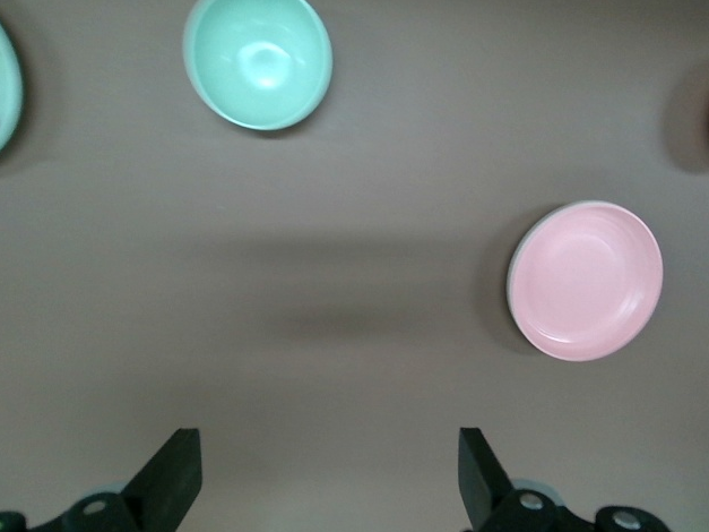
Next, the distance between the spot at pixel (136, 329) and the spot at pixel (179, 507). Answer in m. about 0.449 m
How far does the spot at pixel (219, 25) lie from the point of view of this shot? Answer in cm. about 43.8 cm
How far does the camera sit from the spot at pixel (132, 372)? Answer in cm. about 54.0 cm
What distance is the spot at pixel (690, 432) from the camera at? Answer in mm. about 629 mm
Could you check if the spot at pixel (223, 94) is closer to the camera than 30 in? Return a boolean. true
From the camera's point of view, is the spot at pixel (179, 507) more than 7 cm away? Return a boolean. true
